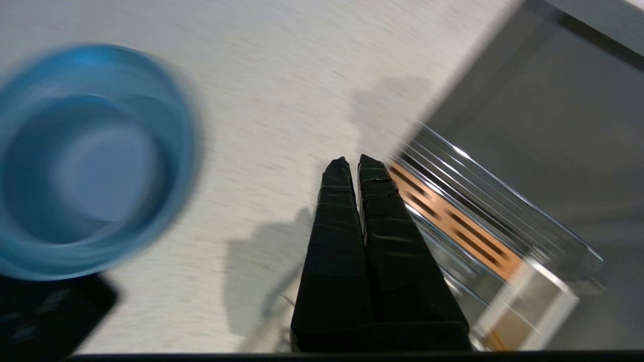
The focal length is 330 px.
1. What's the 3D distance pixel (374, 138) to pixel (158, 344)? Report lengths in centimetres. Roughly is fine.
25 cm
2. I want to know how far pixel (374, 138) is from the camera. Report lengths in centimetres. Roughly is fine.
27 cm
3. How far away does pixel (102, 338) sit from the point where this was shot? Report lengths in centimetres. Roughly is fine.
27 cm
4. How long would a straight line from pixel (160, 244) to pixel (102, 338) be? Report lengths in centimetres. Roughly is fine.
9 cm
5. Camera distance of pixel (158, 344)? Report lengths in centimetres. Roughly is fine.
27 cm
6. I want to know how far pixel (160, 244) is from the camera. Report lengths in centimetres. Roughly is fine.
28 cm
